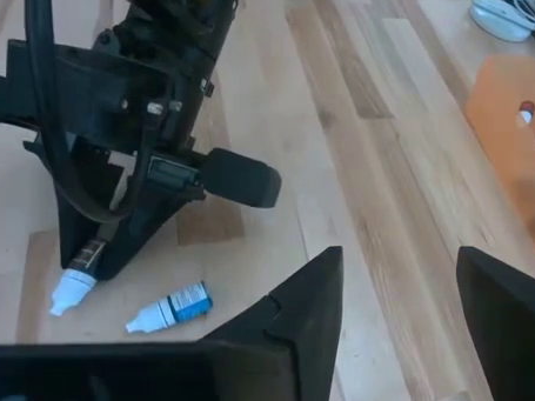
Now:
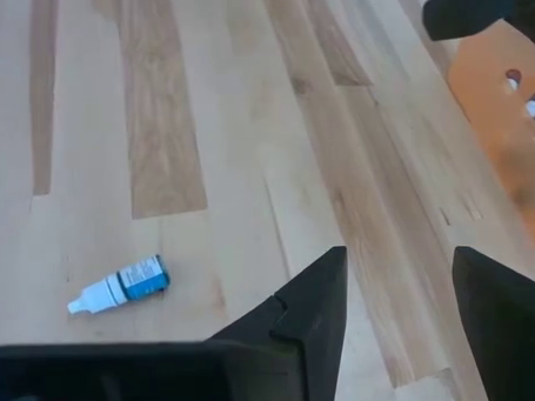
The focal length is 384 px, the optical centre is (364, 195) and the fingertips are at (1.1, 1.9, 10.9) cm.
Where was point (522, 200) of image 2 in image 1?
out of view
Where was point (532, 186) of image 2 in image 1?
out of view
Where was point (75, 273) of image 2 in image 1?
[131, 296]
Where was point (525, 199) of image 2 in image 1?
out of view
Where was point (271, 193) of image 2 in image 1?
[301, 222]
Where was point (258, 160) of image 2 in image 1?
[289, 191]
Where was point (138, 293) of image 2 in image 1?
[185, 315]
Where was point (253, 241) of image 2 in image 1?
[285, 268]
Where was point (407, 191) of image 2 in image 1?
[426, 220]
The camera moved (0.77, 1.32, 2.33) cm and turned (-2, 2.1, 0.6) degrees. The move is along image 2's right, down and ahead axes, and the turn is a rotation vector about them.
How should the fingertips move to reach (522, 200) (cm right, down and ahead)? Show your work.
Match in image 1: out of view, so can't triangulate
Estimated depth ≈ 34.3 cm
Right of the camera = (x - centre x) * depth / focal length = (522 - 364) * 34.3 / 384 = 14.1 cm
Down from the camera = (y - centre y) * depth / focal length = (200 - 195) * 34.3 / 384 = 0.4 cm
Offset = (right, down, depth) - fingertips = (14.1, 0.4, 34.3) - (1.1, 1.9, 10.9) = (13.0, -1.5, 23.4) cm
Between the fingers? no
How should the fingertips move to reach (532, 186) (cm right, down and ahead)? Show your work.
Match in image 1: out of view, so can't triangulate
Estimated depth ≈ 32.9 cm
Right of the camera = (x - centre x) * depth / focal length = (532 - 364) * 32.9 / 384 = 14.4 cm
Down from the camera = (y - centre y) * depth / focal length = (186 - 195) * 32.9 / 384 = -0.8 cm
Offset = (right, down, depth) - fingertips = (14.4, -0.8, 32.9) - (1.1, 1.9, 10.9) = (13.3, -2.7, 22.0) cm
Between the fingers? no
